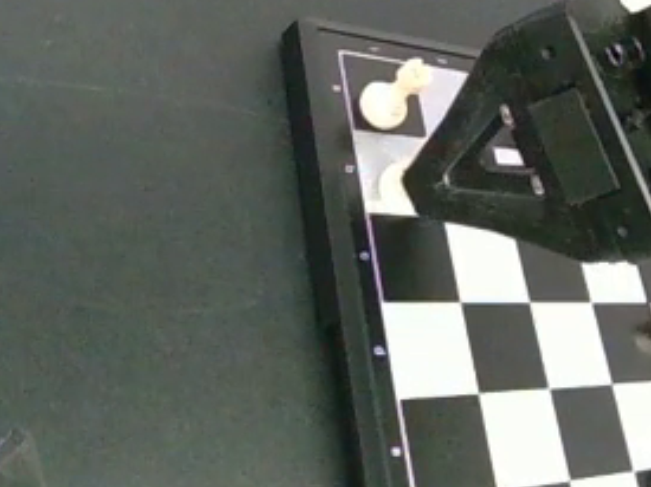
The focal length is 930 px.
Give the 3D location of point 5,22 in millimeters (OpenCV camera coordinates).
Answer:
(-100, -69, 293)

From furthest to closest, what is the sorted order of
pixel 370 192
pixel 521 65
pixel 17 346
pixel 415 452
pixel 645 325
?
pixel 645 325
pixel 370 192
pixel 415 452
pixel 17 346
pixel 521 65

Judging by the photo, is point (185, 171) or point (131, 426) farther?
point (185, 171)

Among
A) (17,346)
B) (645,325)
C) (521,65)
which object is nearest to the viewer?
(521,65)

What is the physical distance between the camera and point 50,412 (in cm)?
25.9

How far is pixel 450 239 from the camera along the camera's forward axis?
0.327m

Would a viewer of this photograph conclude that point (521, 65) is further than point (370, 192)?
No

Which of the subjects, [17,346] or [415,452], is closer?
[17,346]

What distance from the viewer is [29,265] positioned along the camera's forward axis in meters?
0.270

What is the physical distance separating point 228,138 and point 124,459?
112 millimetres

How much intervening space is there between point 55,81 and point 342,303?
0.373ft

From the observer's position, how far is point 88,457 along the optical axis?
260 mm

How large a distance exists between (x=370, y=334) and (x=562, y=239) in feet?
0.258

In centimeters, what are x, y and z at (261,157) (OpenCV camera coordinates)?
(-2.2, -3.0, 32.1)

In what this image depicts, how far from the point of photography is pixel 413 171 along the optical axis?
0.294 metres

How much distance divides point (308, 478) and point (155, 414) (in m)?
0.051

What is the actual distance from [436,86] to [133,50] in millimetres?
114

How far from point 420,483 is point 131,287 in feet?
0.345

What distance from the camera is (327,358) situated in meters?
0.305

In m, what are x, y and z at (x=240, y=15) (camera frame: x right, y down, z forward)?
(-0.031, -0.084, 0.339)

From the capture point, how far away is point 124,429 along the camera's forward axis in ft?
0.875

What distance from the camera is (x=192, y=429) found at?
27.6 cm

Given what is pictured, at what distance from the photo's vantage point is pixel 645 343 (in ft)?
1.167
